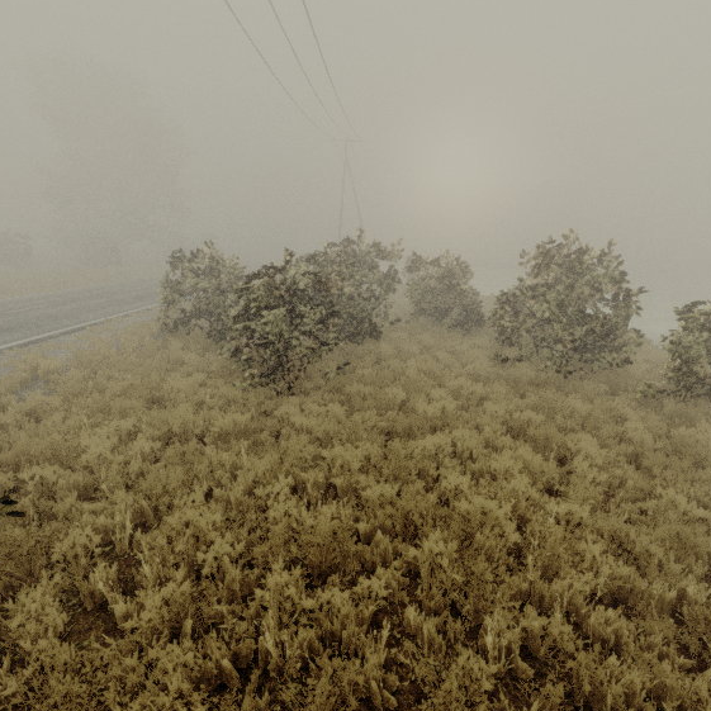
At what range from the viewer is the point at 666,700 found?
3.21 metres

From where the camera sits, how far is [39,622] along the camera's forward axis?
135 inches

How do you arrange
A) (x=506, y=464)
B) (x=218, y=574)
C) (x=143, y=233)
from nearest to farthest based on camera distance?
1. (x=218, y=574)
2. (x=506, y=464)
3. (x=143, y=233)

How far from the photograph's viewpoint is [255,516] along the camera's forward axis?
5.26m

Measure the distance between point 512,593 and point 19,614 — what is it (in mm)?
4659

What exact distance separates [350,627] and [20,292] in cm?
2650

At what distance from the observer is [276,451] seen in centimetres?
664

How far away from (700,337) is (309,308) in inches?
329

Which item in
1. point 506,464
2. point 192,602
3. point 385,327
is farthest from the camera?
point 385,327

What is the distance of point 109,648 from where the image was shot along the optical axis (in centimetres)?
344

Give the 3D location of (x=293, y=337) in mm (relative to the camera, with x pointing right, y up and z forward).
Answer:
(-1421, 381, 9280)

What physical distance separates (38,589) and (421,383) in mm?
7277

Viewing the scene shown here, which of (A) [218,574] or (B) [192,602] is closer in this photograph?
(B) [192,602]

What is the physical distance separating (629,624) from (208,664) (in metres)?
3.87

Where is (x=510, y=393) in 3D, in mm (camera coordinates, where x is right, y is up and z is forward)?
(3661, -926, 9599)

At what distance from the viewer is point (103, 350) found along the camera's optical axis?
10.9 m

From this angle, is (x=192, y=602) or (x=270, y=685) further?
(x=192, y=602)

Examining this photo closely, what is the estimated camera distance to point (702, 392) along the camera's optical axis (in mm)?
9044

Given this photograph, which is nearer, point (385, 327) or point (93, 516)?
point (93, 516)

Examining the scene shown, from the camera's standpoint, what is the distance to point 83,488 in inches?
223

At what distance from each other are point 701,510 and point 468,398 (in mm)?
4843

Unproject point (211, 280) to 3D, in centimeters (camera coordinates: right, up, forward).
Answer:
(-443, 226, 1250)
